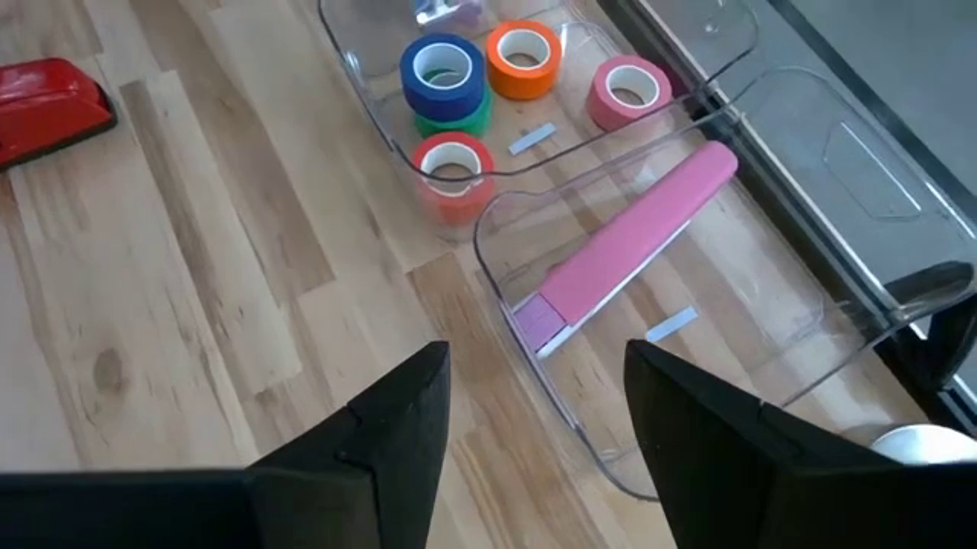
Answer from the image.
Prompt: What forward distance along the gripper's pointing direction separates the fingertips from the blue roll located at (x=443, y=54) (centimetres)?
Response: ~30.3 cm

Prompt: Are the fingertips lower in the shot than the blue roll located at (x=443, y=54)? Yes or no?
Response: yes

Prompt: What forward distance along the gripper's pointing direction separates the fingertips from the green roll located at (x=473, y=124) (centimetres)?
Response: ~30.0 cm

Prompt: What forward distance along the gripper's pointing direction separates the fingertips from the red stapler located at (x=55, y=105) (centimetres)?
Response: ~26.7 cm

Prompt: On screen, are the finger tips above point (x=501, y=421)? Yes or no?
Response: yes

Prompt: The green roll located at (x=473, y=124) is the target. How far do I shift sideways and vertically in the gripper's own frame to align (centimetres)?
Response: left by 2.7 cm, then up by 3.0 cm

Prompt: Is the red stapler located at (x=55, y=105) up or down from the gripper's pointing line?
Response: up

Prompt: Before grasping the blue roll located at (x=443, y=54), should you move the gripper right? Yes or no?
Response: no

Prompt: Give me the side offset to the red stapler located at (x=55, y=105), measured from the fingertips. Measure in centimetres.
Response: left by 31.8 cm

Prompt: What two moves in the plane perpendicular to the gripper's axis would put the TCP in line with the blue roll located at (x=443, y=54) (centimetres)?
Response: left by 4.9 cm, then up by 8.0 cm

